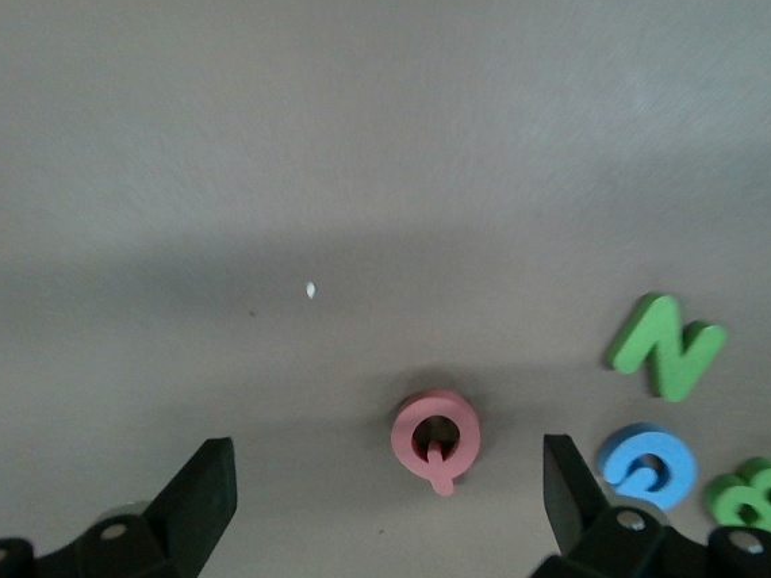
Query: Left or right: which way must the jaws travel to line up with the blue letter at pixel x=647, y=466?
[A] right
[B] left
Result: A
Query: With 0.05 m more along my pointing direction, would I still be short of the blue letter at pixel x=647, y=466?
[A] No
[B] Yes
Result: A
